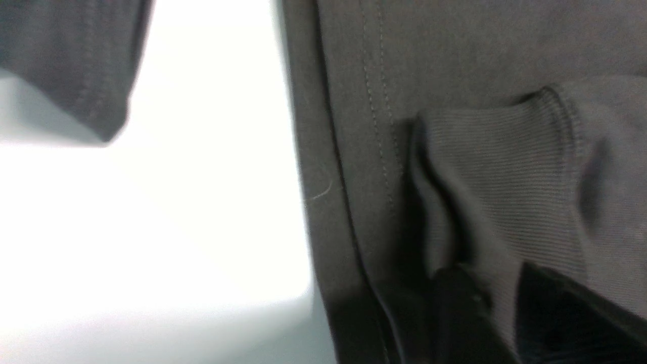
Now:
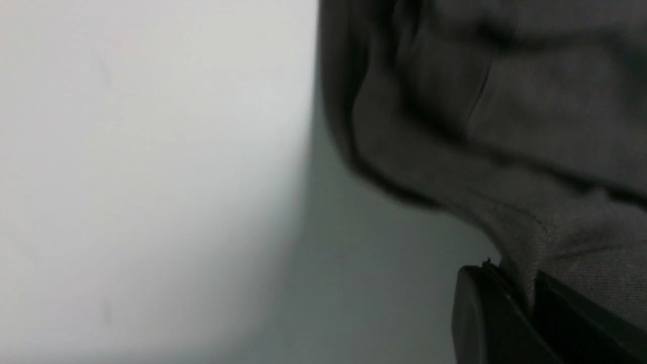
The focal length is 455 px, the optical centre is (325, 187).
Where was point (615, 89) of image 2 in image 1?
out of view
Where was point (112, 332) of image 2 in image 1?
out of view
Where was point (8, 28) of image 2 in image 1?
out of view
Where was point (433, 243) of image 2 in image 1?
out of view
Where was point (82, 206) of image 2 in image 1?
out of view
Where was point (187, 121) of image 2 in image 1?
out of view
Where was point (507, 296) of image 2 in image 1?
on the gripper
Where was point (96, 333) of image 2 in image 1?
out of view
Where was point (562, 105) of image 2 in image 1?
out of view
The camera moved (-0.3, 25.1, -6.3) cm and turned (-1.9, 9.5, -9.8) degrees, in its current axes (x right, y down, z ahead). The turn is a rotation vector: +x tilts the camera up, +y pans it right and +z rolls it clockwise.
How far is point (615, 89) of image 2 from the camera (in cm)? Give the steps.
In image 1: out of view, so can't triangulate
Depth by eye ≈ 20.7 cm
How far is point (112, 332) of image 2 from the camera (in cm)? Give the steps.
In image 1: out of view, so can't triangulate
Depth by eye ≈ 19.1 cm
